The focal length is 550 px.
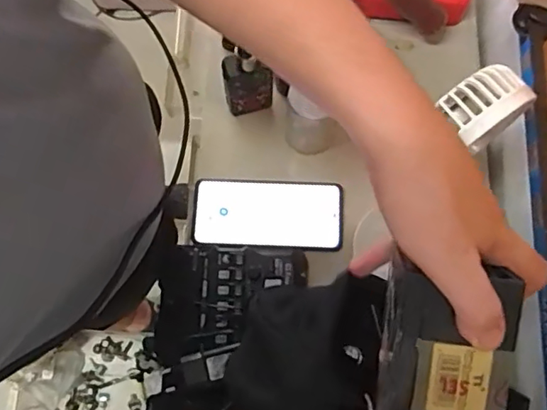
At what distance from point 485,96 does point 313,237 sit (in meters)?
0.252

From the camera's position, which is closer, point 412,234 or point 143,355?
point 412,234

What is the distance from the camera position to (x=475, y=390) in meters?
0.337

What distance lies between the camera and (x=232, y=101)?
2.041 feet

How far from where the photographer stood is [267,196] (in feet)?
2.016

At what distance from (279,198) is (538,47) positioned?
29.2 centimetres

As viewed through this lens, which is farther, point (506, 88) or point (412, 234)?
point (506, 88)

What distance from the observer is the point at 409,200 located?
31.0 centimetres

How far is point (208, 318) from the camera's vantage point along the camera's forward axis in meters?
0.547

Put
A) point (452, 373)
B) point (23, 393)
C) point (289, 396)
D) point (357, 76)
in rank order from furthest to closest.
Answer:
point (23, 393)
point (289, 396)
point (452, 373)
point (357, 76)

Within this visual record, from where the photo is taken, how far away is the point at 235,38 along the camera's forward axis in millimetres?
343

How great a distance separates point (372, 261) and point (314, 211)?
0.631 ft

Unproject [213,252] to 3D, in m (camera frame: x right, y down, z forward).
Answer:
(-0.063, 0.049, 0.571)

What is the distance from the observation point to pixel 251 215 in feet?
1.997

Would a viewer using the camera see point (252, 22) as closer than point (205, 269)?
Yes

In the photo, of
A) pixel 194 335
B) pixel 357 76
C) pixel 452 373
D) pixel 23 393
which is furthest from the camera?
pixel 23 393

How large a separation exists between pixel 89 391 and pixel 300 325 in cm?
44.2

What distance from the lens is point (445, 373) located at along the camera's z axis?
0.337 metres

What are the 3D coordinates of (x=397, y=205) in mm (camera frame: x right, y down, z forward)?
(71, 0, 315)

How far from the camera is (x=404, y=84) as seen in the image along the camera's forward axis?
309mm

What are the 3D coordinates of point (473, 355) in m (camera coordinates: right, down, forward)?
(0.122, 0.092, 0.335)

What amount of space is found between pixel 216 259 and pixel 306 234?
0.104m

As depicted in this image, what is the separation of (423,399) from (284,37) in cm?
23.6
